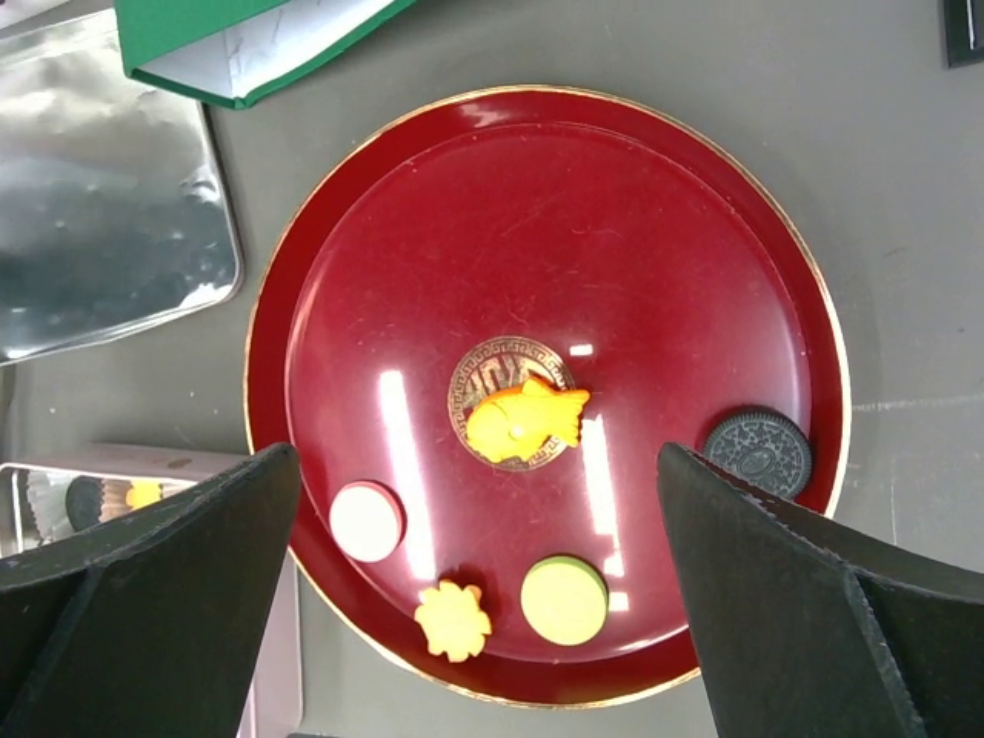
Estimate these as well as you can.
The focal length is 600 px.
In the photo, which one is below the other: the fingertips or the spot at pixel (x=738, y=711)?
The spot at pixel (x=738, y=711)
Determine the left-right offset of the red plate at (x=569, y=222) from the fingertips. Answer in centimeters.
Right: 4.2 cm
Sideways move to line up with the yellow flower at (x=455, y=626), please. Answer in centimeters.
Left: 1.5 cm
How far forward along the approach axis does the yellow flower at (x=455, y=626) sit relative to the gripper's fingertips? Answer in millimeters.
~22 mm
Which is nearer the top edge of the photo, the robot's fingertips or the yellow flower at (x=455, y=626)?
The robot's fingertips
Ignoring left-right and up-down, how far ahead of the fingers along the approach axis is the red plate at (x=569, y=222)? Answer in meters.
~0.166 m
